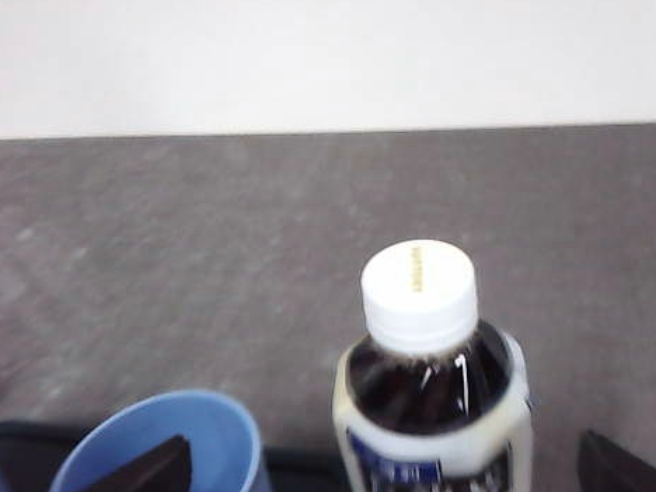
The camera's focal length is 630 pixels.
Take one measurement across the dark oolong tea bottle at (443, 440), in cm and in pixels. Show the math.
Real span ≈ 5.9 cm
Edges: (337, 440), (533, 440)
Span in pixels = 533 - 337 = 196 px
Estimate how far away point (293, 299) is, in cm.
48.1
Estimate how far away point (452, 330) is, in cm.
16.4
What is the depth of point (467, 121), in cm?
64.9
